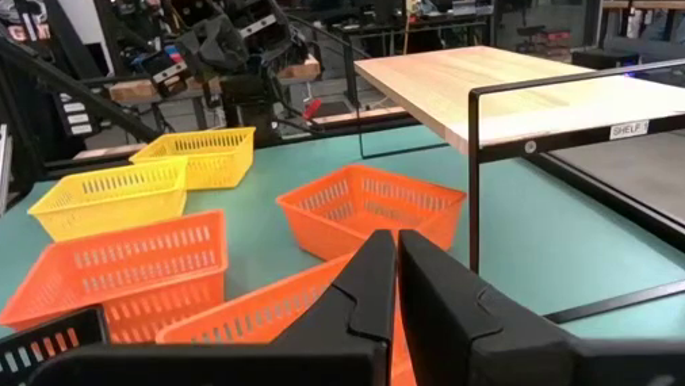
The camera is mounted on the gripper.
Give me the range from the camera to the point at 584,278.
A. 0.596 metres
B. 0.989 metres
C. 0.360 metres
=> C
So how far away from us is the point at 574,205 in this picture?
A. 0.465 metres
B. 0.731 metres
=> A
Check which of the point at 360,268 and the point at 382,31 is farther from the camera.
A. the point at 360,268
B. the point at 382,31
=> B
